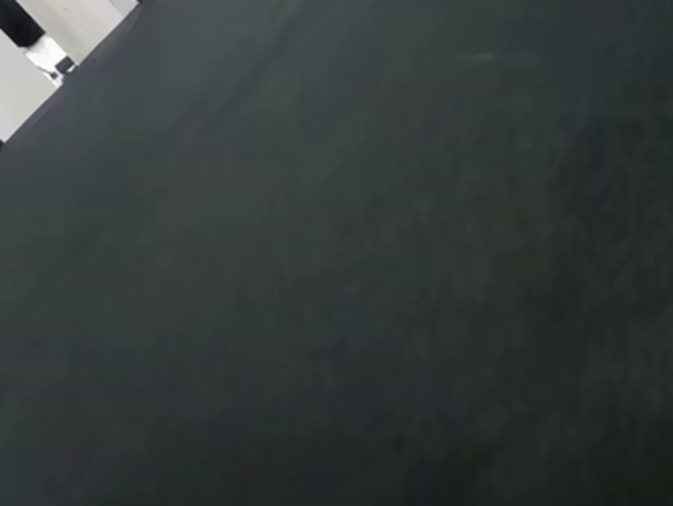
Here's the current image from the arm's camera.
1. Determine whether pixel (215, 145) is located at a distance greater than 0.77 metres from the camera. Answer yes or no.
No
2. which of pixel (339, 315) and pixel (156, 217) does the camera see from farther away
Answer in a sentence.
Of the two, pixel (339, 315) and pixel (156, 217), the farther is pixel (156, 217).
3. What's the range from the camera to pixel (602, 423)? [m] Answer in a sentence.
The range from the camera to pixel (602, 423) is 0.183 metres.
